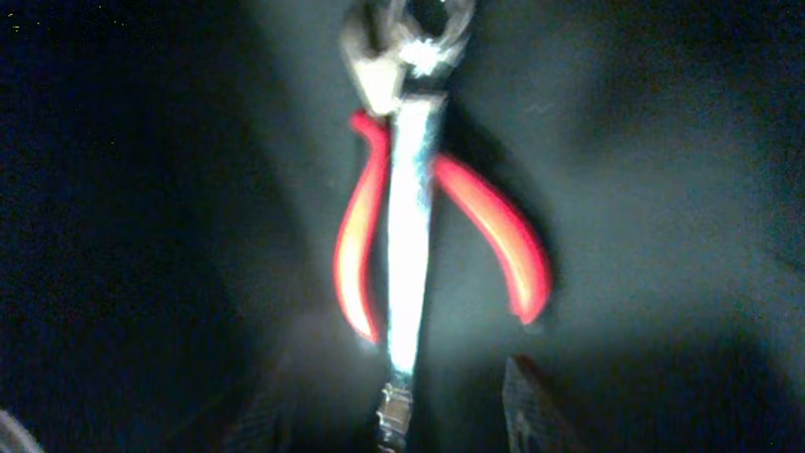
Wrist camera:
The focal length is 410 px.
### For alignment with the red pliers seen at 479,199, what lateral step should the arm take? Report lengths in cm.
2.5 cm to the right

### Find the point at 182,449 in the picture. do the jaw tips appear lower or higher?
higher

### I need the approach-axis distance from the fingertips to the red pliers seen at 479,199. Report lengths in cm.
4.8 cm

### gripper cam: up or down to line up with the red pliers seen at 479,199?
up

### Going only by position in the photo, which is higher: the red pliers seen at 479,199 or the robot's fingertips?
the red pliers seen at 479,199

